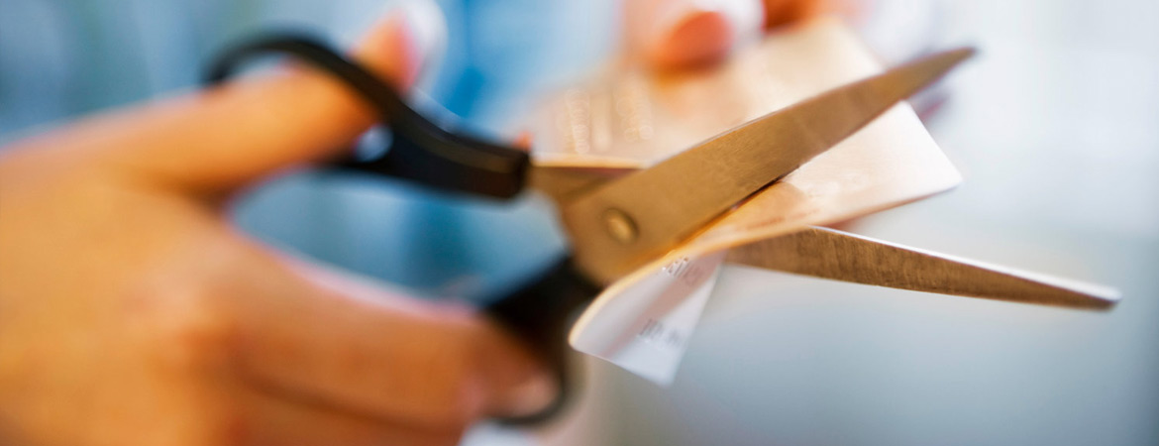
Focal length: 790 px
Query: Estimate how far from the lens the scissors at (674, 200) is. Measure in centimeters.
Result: roughly 13.2 centimeters
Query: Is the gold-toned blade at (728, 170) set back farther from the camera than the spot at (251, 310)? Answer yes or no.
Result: no
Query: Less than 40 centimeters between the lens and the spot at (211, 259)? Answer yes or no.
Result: yes
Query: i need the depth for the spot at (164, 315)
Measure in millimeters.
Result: roughly 166 millimeters
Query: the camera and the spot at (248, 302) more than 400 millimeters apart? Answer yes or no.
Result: no
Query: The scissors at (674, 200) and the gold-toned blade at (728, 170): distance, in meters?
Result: roughly 0.012 meters
